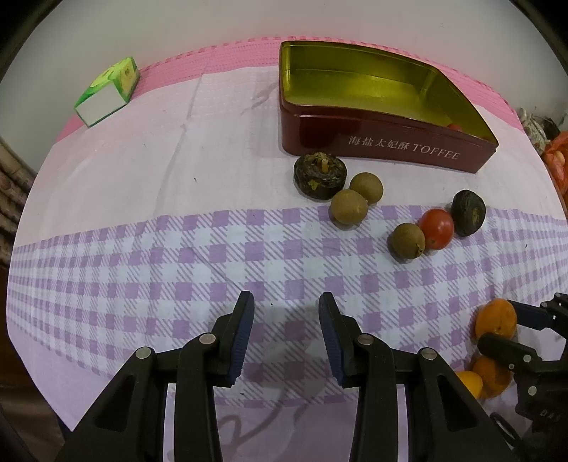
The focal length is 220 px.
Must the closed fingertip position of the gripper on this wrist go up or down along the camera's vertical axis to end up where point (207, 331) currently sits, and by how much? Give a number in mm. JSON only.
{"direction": "down", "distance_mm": 23}

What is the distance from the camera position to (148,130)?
0.20 m

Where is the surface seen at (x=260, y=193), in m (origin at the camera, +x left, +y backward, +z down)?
(0.017, -0.162, -0.036)

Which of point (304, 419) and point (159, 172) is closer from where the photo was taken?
point (304, 419)

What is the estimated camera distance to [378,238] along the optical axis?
0.482 feet

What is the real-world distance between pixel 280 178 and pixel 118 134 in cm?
24.7

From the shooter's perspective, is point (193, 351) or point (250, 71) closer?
point (193, 351)

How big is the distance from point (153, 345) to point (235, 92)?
10.75 inches

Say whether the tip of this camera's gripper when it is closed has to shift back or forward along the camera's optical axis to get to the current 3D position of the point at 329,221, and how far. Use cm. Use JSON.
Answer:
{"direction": "forward", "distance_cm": 2.2}

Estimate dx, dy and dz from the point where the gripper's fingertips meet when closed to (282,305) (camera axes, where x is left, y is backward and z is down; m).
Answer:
(0.000, -0.002, 0.005)

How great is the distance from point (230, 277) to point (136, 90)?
39.0cm

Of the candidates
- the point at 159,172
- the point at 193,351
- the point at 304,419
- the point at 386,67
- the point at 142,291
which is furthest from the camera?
the point at 386,67

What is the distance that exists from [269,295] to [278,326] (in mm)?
21

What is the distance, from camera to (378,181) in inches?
5.66

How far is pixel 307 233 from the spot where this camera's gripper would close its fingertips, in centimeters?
4.8

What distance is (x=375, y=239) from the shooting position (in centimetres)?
14.7

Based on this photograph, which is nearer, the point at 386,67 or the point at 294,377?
the point at 294,377

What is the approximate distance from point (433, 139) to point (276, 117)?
0.15 m

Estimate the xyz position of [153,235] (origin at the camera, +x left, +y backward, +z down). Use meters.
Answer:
(0.102, -0.151, -0.004)

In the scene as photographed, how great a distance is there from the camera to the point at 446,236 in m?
0.12

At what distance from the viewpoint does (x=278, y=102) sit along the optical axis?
20.4cm

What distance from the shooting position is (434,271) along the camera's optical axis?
0.448ft

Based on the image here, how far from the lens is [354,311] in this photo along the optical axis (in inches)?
5.12

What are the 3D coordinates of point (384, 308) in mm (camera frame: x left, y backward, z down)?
(-68, -129, 45)

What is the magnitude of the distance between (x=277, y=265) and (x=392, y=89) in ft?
0.94

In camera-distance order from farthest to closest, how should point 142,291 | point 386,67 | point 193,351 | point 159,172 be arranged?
point 386,67 > point 159,172 > point 142,291 > point 193,351

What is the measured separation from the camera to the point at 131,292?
13.5cm
